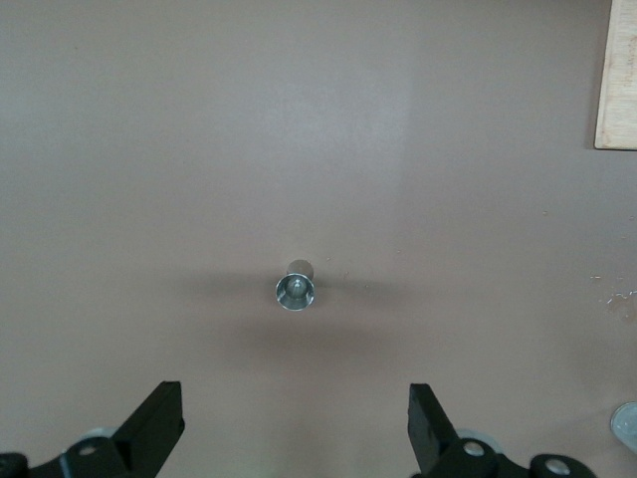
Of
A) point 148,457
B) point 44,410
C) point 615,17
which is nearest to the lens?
point 148,457

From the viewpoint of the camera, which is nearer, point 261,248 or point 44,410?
point 261,248

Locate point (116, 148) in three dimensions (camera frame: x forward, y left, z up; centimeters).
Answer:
(56.0, 30.1, 13.8)

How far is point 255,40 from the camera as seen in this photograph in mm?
539

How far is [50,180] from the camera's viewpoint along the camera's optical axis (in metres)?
0.566

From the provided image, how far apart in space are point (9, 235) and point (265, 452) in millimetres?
528

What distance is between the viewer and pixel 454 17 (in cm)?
53.8

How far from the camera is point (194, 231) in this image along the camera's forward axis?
0.581 m

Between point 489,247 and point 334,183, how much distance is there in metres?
0.257

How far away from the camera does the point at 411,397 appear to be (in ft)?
0.589

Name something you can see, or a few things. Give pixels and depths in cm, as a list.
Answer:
- wooden cutting board (617, 81): 54.2 cm
- metal jigger (296, 287): 49.4 cm

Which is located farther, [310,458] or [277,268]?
[310,458]

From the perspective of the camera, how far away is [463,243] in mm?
591

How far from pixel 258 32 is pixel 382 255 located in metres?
0.367

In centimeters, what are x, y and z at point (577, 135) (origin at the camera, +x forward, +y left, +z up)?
(56.6, -37.9, 15.9)

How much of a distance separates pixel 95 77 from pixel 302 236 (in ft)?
1.221

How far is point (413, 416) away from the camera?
0.466 ft

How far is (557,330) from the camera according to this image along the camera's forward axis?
0.615m
